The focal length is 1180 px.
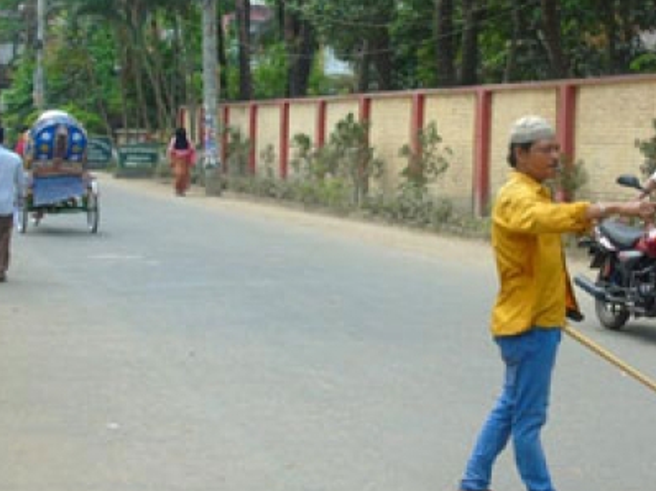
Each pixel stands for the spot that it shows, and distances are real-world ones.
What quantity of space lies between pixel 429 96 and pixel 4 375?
17254 millimetres

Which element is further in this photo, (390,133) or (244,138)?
(244,138)

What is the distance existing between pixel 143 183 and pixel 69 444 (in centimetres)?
3121

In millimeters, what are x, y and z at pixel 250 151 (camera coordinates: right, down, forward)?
(-2289, -2784, 35163)

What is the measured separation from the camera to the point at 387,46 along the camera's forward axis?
36612 mm

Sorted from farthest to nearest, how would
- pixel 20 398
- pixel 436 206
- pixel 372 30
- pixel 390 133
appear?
pixel 372 30, pixel 390 133, pixel 436 206, pixel 20 398

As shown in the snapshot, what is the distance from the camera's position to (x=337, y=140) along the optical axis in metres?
26.8

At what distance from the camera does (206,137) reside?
3141cm

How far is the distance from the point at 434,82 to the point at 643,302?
29.5 m

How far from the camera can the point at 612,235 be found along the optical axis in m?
10.5

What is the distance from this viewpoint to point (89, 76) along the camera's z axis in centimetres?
5327

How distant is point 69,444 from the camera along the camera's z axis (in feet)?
21.3

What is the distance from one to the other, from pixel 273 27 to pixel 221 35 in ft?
15.8

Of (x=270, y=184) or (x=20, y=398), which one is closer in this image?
(x=20, y=398)

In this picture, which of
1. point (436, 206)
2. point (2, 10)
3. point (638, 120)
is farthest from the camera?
point (2, 10)

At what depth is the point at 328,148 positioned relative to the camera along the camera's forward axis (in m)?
27.2

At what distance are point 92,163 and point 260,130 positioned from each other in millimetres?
13431

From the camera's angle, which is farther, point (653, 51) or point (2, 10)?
point (2, 10)

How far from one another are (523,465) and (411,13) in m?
30.0

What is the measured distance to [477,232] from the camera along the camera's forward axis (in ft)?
64.6

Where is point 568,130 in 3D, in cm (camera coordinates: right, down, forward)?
(401, -193, 1956)

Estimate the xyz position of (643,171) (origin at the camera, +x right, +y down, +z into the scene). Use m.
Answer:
(4.57, -1.07, 16.91)

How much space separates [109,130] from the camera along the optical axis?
4901 cm
